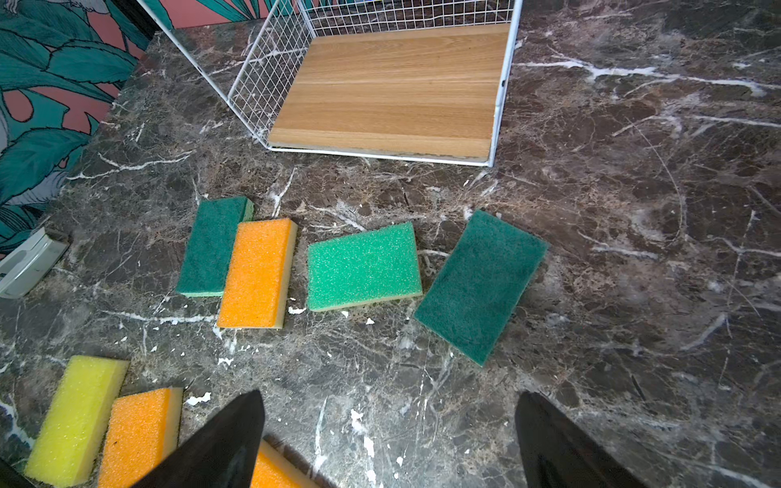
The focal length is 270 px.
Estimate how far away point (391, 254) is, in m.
0.272
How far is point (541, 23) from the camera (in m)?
0.345
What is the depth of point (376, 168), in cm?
33.7
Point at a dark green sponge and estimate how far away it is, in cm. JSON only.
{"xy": [481, 285], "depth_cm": 24.1}
